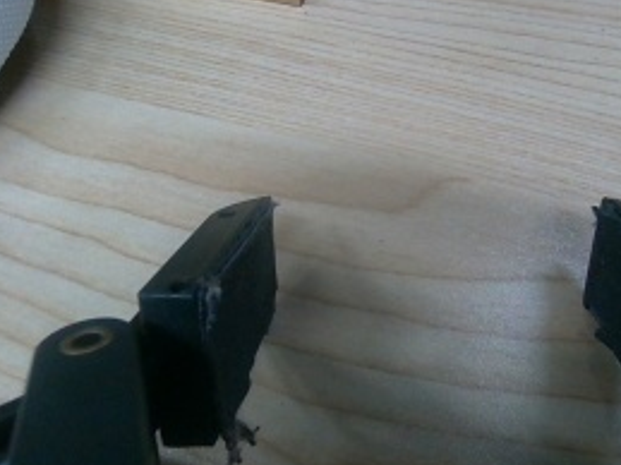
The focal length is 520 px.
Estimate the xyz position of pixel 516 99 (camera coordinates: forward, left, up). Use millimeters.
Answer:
(128, -53, 35)

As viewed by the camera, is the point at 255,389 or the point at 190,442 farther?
the point at 255,389

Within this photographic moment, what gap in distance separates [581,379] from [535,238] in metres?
0.031

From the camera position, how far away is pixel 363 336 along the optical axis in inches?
4.15

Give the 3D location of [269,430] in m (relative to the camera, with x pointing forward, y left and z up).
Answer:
(0.099, 0.007, -0.037)

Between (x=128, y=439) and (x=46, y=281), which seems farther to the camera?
(x=46, y=281)

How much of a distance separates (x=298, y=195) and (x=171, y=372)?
0.200ft

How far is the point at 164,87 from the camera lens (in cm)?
14.5

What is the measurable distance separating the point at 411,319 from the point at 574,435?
3.7cm

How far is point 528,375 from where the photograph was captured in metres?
0.097

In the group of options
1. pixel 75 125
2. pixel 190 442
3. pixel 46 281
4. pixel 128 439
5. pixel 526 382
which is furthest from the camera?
pixel 75 125

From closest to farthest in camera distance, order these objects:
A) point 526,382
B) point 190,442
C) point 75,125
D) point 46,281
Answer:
point 190,442
point 526,382
point 46,281
point 75,125

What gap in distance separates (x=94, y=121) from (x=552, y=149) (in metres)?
0.117

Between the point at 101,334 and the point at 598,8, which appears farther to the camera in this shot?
the point at 598,8

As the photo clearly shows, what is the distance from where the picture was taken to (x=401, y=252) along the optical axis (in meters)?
0.113

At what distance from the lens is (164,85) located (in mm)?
146

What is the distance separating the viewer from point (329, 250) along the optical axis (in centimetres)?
11.6

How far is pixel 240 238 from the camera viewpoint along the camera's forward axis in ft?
0.264

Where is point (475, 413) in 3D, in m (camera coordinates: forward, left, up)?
(0.095, -0.031, -0.034)

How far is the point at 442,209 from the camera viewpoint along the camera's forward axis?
116 mm

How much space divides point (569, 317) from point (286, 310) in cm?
5.8

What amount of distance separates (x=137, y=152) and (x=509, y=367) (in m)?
0.101

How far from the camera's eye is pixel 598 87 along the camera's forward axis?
0.126 metres
